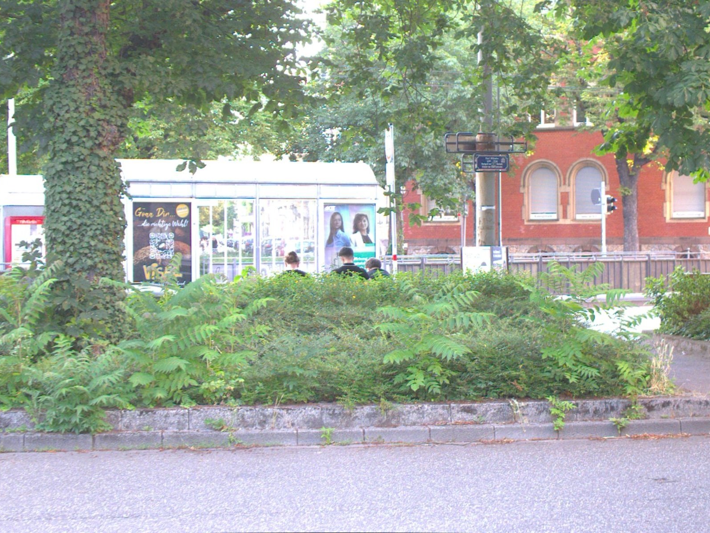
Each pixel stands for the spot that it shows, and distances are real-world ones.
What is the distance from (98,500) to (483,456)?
3081mm

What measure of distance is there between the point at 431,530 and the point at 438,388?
13.0 feet

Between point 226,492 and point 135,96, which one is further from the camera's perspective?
point 135,96

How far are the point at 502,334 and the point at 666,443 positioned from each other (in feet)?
6.16

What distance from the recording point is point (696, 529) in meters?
7.91

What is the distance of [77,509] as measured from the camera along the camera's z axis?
864 cm

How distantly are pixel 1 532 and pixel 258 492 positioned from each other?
6.06 ft

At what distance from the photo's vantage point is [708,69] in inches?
552

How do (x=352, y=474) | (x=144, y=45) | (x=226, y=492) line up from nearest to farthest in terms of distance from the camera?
(x=226, y=492), (x=352, y=474), (x=144, y=45)

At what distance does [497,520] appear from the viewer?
27.0ft

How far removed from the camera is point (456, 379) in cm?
1202

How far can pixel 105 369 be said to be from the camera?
1157 cm

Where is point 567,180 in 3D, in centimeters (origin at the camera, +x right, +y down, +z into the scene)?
(932, -373, 6690)

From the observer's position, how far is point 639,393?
477 inches

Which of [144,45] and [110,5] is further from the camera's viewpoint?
[144,45]

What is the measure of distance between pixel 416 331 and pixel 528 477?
93.4 inches

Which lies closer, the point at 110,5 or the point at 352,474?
the point at 352,474

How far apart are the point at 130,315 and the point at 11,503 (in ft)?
16.5

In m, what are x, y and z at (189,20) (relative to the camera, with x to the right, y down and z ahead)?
(-1.63, -2.40, 14.92)

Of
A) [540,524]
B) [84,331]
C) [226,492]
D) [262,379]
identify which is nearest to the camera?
[540,524]

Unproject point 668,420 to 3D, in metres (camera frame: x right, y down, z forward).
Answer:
(2.48, 1.21, 12.08)

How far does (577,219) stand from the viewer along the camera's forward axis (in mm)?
66504

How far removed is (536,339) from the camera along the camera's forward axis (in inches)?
502
